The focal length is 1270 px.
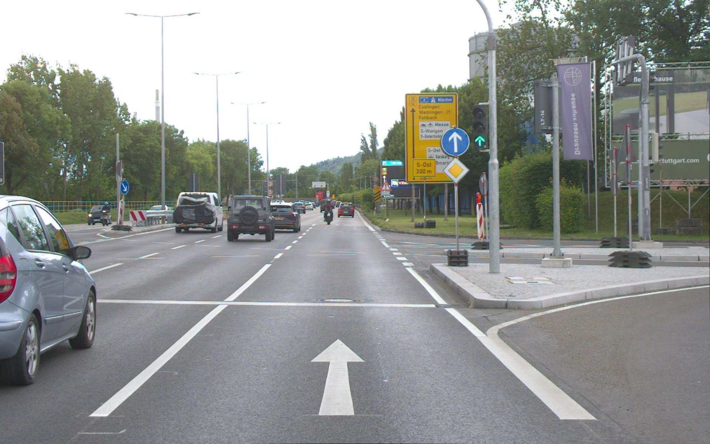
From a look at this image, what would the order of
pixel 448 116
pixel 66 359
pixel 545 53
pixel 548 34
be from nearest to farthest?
1. pixel 66 359
2. pixel 545 53
3. pixel 548 34
4. pixel 448 116

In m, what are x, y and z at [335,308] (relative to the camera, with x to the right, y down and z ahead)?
(-0.24, 1.33, 18.52)

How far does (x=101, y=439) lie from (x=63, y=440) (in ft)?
0.82

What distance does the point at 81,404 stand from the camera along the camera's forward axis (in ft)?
31.7

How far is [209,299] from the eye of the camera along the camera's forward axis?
1962 centimetres

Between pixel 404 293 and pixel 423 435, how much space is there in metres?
12.9

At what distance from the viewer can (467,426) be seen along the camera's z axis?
8.75 m

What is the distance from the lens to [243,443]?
8129 millimetres

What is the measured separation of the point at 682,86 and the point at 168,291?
3423cm

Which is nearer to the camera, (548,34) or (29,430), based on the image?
(29,430)

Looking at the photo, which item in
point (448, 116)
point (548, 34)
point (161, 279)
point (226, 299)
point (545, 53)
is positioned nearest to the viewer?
point (226, 299)

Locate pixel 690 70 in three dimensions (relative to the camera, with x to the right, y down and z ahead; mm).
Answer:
(13906, -6017, 52110)

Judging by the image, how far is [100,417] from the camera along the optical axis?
8956 millimetres

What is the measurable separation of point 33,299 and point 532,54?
201ft

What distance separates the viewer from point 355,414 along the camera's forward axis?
30.4ft

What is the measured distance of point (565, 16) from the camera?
6627 cm

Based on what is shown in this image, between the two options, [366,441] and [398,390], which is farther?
[398,390]

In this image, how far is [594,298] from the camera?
64.9ft

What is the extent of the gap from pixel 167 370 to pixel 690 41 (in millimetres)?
47560

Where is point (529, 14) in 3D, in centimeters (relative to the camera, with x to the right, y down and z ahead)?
(985, -1125, 7066)

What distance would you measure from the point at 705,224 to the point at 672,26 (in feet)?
35.0

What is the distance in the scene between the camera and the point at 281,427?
8657 mm
